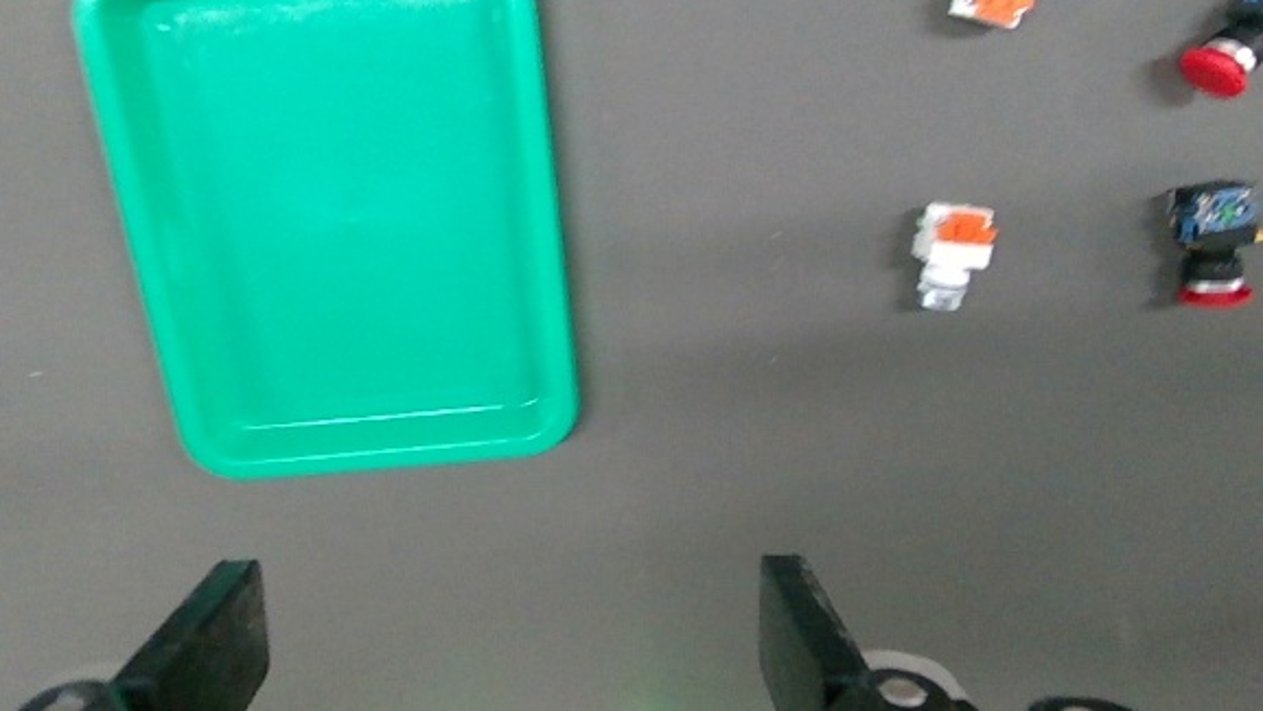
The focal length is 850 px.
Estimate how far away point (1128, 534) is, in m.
0.609
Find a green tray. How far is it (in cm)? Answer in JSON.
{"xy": [322, 103], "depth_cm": 52.4}
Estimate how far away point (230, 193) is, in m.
0.540
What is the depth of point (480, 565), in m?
0.623
